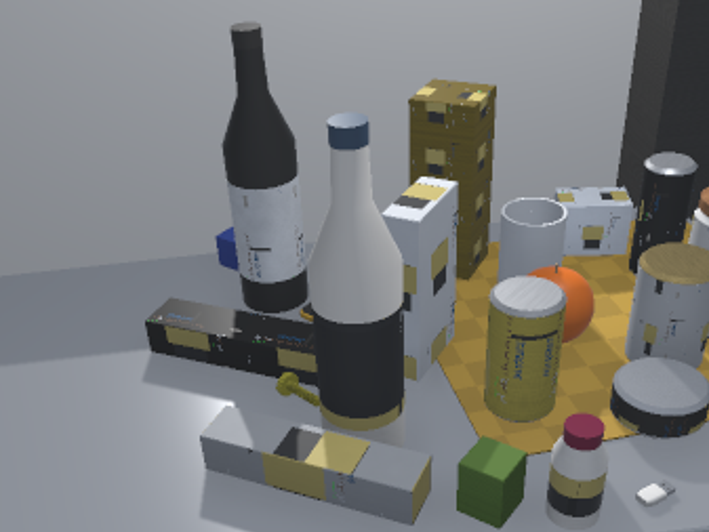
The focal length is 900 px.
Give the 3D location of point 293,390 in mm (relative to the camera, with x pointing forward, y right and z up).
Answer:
(865, -59, -121)

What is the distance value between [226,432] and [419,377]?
0.212m

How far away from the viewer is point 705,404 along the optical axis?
2.584ft

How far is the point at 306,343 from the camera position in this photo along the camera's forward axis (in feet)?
2.914

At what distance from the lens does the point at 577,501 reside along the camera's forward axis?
0.692m

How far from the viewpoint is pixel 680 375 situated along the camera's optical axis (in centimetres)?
82.0

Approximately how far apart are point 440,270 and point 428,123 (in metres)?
0.189

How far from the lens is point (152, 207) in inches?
52.72

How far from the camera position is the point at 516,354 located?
0.785 m

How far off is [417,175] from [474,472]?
41.4 cm

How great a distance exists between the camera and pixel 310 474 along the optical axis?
0.737 meters

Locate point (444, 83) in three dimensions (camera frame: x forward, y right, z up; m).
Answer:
(1.020, 0.098, 0.196)

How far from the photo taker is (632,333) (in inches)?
34.77

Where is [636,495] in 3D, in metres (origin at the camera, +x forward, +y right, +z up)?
(0.732, 0.234, -0.189)

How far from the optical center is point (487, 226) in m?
1.077
